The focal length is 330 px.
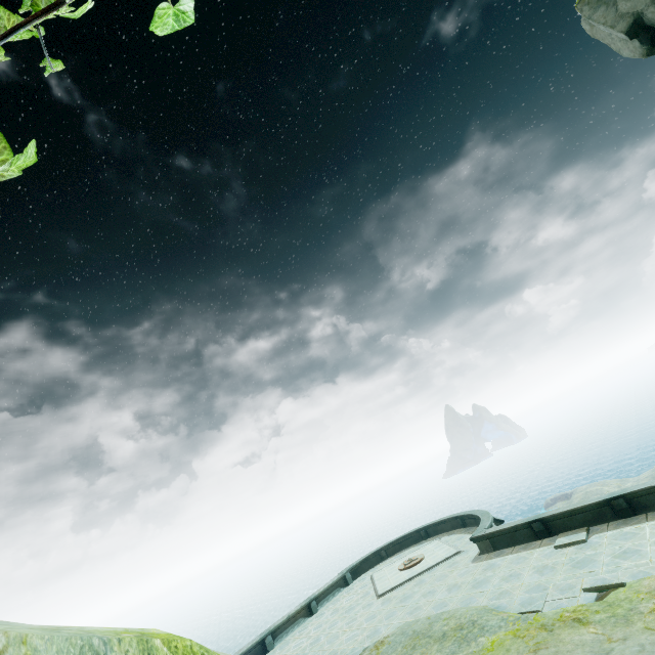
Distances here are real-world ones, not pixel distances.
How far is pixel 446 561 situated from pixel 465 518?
577cm

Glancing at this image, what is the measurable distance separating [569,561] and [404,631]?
23.0 feet

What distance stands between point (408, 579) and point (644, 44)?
27.1 metres

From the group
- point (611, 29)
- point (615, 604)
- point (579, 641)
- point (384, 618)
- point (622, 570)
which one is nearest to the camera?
point (579, 641)

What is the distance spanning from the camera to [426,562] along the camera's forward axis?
67.8ft

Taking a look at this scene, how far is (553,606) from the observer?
10484 millimetres

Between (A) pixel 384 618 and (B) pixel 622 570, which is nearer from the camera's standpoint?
(B) pixel 622 570

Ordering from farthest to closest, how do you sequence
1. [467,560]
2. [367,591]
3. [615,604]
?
[367,591], [467,560], [615,604]

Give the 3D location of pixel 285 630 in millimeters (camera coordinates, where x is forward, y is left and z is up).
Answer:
(20234, 2624, -18748)

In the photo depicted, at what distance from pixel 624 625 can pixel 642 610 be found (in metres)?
0.65

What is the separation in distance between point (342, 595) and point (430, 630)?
13.9 metres

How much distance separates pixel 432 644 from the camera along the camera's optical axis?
1078 cm

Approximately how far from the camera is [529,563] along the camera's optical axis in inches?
562

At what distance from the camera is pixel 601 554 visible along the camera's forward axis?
484 inches

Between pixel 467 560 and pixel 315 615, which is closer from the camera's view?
pixel 467 560

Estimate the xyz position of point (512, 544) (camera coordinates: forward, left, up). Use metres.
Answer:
(16.92, -9.54, -11.24)

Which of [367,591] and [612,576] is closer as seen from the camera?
[612,576]

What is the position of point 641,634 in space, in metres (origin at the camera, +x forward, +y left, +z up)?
(7.21, -6.91, -6.75)

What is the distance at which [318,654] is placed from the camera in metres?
15.6

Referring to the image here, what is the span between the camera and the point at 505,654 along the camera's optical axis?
8.65 m

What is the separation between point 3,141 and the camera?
1063 millimetres

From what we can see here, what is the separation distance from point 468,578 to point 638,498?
27.0 feet

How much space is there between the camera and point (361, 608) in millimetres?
18641
